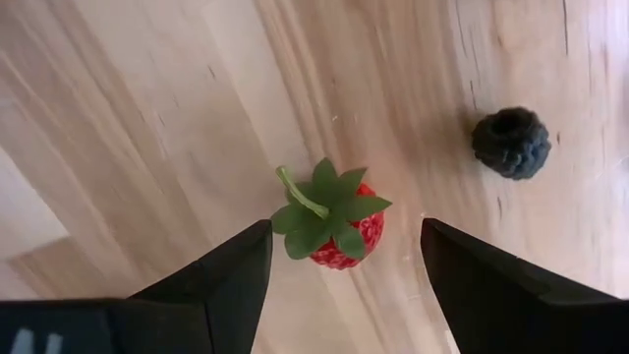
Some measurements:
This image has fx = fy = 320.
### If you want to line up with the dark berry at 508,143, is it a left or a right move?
Right

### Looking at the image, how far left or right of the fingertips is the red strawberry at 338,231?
4 mm left

